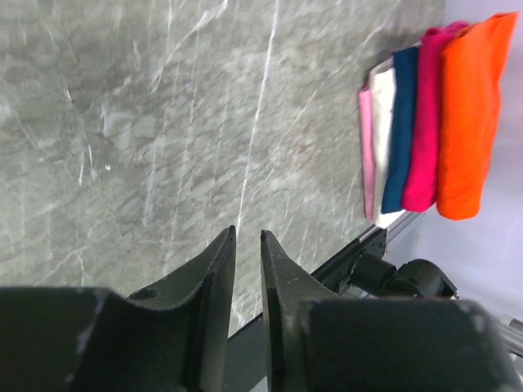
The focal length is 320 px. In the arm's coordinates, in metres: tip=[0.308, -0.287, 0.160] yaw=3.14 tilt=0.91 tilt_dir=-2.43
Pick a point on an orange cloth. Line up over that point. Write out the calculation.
Orange cloth: at (475, 57)
Spot straight below the gripper: (124, 174)
Gap right in the image: about 0.354 m
Gap up in the image: about 0.098 m
Image right, in the arm's axes = (cos(yaw), sin(yaw)) = (cos(3.14), sin(3.14)) = (-1.000, 0.002)
Image up, in the arm's axes = (-sin(yaw), cos(yaw)) = (-0.002, -1.000)
Move = gap right * image right + gap up * image up = 0.354 * (-1.000, 0.002) + 0.098 * (-0.002, -1.000) = (-0.354, -0.097) m
Goal = tip + move = (0.308, -0.287) + (-0.354, -0.097) = (-0.046, -0.384) m
Length of the move = sqrt((-0.354)^2 + (-0.097)^2) = 0.367 m
Lined up already (within 0.02 m)? 0.367 >= 0.02, so no
